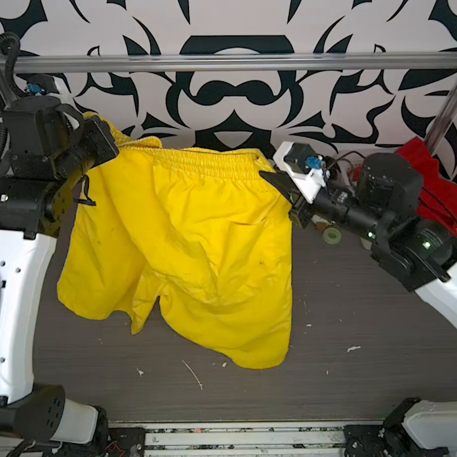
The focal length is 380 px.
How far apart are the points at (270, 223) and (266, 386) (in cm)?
41.1
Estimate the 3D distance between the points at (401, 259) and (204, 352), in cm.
54.2
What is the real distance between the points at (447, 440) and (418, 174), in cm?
42.8
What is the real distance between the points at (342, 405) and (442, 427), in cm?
26.5
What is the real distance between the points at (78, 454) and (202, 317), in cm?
33.7
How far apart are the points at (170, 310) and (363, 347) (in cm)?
47.1
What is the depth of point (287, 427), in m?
0.785
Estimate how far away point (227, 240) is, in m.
0.668
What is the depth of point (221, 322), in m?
0.824
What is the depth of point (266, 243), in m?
0.676
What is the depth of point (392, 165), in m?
0.449
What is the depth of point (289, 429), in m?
0.785
